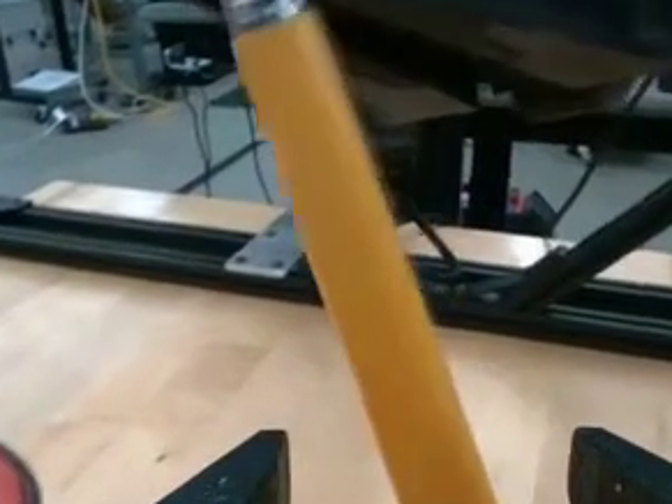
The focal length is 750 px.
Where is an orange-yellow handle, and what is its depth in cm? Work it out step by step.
Pixel: (372, 267)
Edge pixels: (326, 304), (413, 273)
Span in the image = sqrt((413 - 326)**2 + (304 - 273)**2) = 92 px
Actual span ~ 1.4 cm
Distance from the camera = focal length * actual span / span in the image = 750 * 1.4 / 92 = 11.4 cm
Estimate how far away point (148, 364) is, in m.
0.503
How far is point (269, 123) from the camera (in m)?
0.104
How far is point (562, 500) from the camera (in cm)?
38.5
